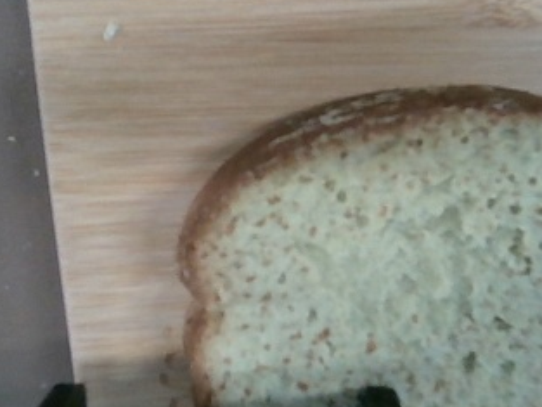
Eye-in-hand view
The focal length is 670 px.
### Give me the range from the camera to the point at (454, 189). Answer in a sentence.
The range from the camera to the point at (454, 189) is 137 millimetres.

### How far apart are the wooden cutting board at (232, 51) and the point at (454, 189) in real space, point to point? Reply in plain English.
Straight-line distance, the wooden cutting board at (232, 51) to the point at (454, 189): 54 millimetres.

### How far does the point at (101, 355) sit from the point at (208, 329)? Answer in a sentence.
From the point at (208, 329) to the point at (101, 355) it is 34 millimetres.

### Work out how far the point at (125, 78) is from the point at (295, 155). Answer in a sentence.
Going straight from the point at (125, 78) to the point at (295, 155) covers 40 millimetres.

### What's the range from the camera to the point at (295, 155)? Answer in a sentence.
The distance from the camera to the point at (295, 155) is 134 millimetres.

### Please compute the straight-line distance between the point at (490, 352) and the point at (298, 40). Answer in a sentence.
The real-world distance between the point at (490, 352) and the point at (298, 40) is approximately 80 millimetres.

### From this vantage point, how far off is the point at (490, 352)? Answer in a sentence.
The camera sees the point at (490, 352) at a depth of 150 millimetres.

### Guess how far the wooden cutting board at (232, 51) is from the lens. Answer in a sentence.
From the look of it, the wooden cutting board at (232, 51) is 140 millimetres from the camera.

